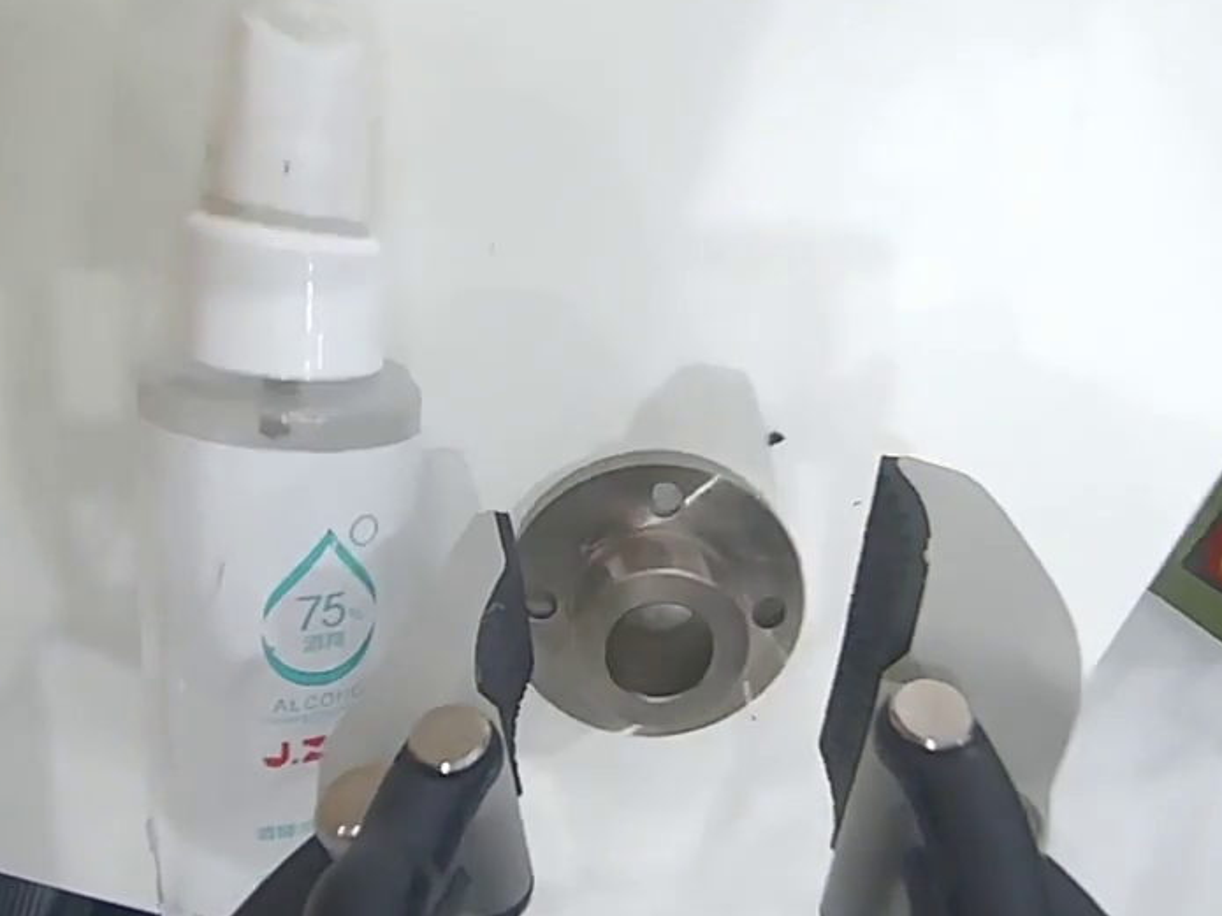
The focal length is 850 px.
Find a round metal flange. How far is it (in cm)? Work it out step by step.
Pixel: (661, 617)
Edges: (647, 452), (679, 731)
Size in pixels = √((679 - 647)² + (731 - 452)²) = 281 px
True size ≈ 5.2 cm
Depth = focal length · true size / size in pixels = 850 · 5.2 / 281 = 15.7 cm
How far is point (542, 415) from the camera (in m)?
0.149
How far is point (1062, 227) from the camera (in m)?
0.142
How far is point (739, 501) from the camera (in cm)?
14.6
